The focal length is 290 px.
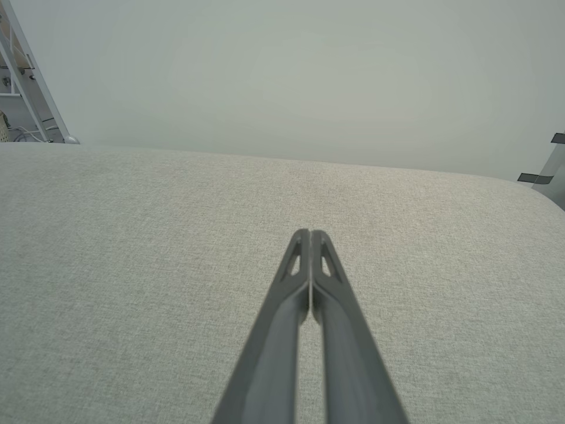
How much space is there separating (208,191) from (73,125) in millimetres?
682

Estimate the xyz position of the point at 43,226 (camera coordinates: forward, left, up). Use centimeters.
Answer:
(32.6, 26.4, -1.6)

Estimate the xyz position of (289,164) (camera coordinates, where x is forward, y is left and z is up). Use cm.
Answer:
(46.5, -1.1, 7.7)

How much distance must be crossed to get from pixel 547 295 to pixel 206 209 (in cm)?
36.6

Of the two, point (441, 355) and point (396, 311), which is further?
point (396, 311)

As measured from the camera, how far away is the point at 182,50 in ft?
2.00

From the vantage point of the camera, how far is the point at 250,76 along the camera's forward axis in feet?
1.98

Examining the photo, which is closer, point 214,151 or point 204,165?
point 204,165

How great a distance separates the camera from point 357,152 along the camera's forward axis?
2.121 feet

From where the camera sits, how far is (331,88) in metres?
0.58

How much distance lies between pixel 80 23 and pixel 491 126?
0.89 metres

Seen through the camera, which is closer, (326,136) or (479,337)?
(479,337)

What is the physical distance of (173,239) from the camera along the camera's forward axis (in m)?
0.31

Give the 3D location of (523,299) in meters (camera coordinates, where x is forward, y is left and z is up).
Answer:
(0.252, -0.225, -0.082)

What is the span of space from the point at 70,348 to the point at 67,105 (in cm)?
78.8

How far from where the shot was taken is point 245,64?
23.35 inches

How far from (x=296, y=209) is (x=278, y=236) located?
54mm

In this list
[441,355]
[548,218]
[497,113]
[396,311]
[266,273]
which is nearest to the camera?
[441,355]

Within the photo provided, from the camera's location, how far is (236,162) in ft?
1.54

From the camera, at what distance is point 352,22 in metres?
0.50

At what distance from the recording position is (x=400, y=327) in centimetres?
22.9

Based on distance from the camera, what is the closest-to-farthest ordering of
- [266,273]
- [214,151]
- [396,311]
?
[396,311], [266,273], [214,151]

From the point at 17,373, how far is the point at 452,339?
32.9 cm
